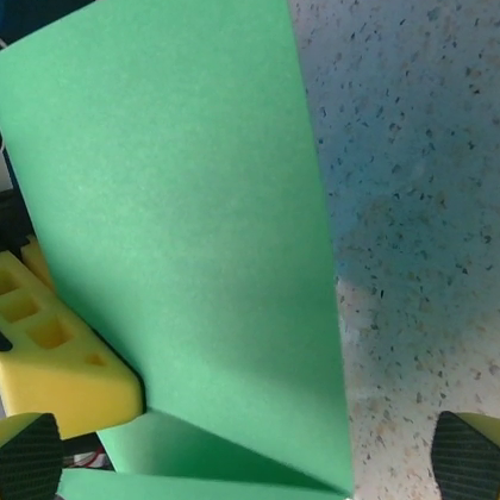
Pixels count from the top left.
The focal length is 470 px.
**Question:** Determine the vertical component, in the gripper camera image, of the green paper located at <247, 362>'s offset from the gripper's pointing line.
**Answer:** 9 mm up

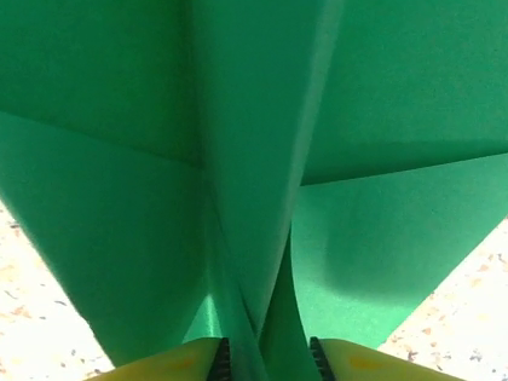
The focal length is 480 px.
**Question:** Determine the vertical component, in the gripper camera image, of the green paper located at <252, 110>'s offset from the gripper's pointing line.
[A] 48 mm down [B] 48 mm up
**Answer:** B

